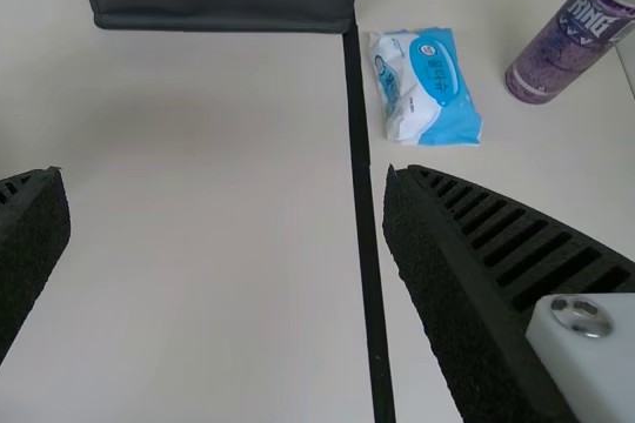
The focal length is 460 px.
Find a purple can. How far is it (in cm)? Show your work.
Position in the image: (570, 40)
Edge pixels: (556, 13), (603, 53)
Span in pixels = √((603 − 556)² + (53 − 13)²) = 62 px
Actual span ≈ 5.5 cm
Distance = focal length × actual span / span in pixels = 460 × 5.5 / 62 = 40.8 cm
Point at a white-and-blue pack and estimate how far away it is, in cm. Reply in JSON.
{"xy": [426, 86], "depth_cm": 44.5}
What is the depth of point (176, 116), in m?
0.49
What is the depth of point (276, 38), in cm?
53.7
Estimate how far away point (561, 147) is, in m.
0.48
